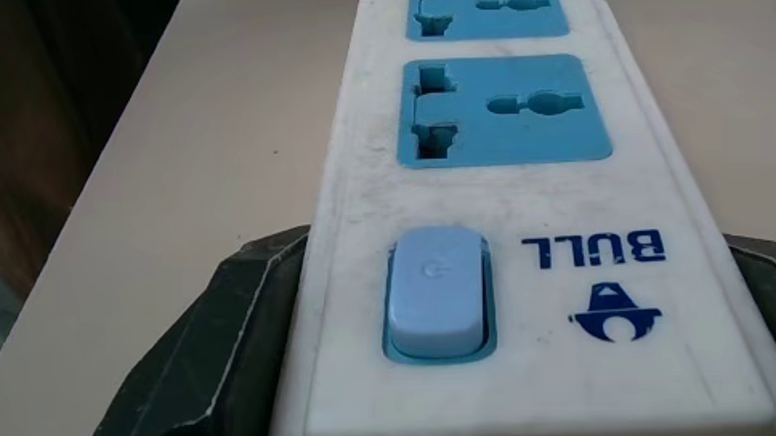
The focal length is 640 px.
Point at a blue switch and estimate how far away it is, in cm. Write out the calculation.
Pixel: (435, 302)
Edge pixels: (388, 293), (483, 293)
Size in pixels = 483 - 388 = 95 px
True size ~ 1.0 cm
Depth = focal length * true size / size in pixels = 640 * 1.0 / 95 = 6.7 cm
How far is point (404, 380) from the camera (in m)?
0.066
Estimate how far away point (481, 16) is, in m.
0.131
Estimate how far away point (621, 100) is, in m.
0.106
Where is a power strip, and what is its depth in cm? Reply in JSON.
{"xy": [531, 332], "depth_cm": 7.0}
